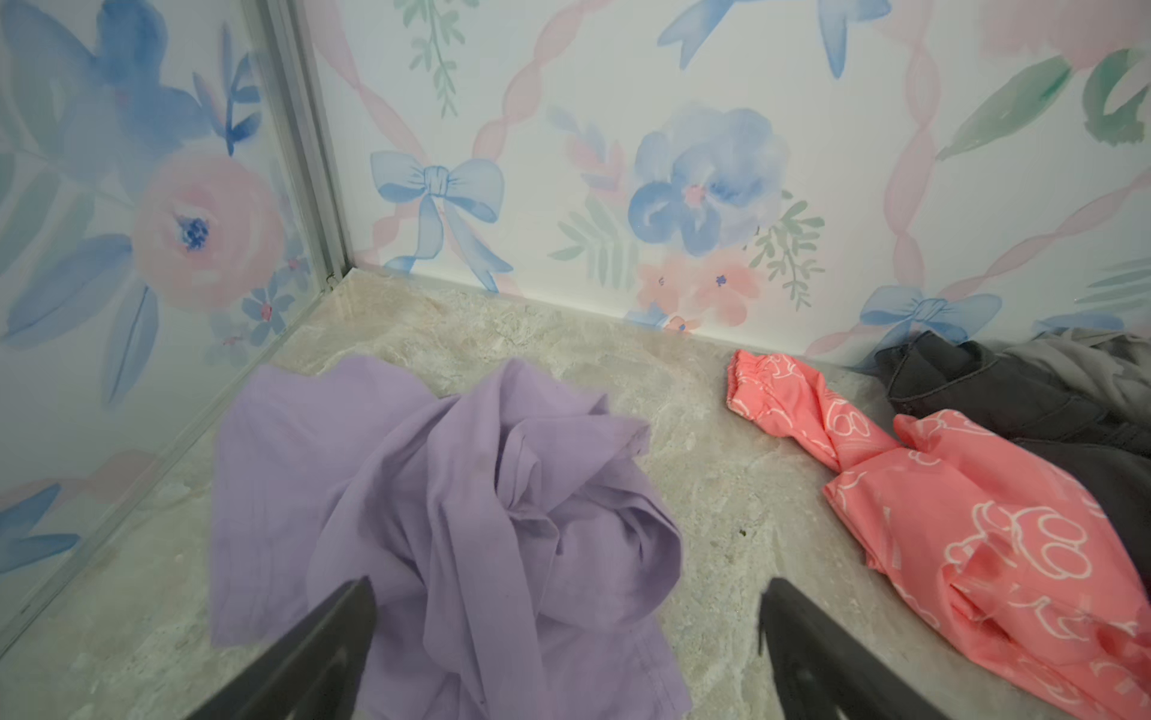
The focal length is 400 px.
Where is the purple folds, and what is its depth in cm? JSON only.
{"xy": [449, 498], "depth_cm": 21.6}
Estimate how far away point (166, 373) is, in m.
0.322
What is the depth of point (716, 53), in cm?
34.1
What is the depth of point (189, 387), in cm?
34.3
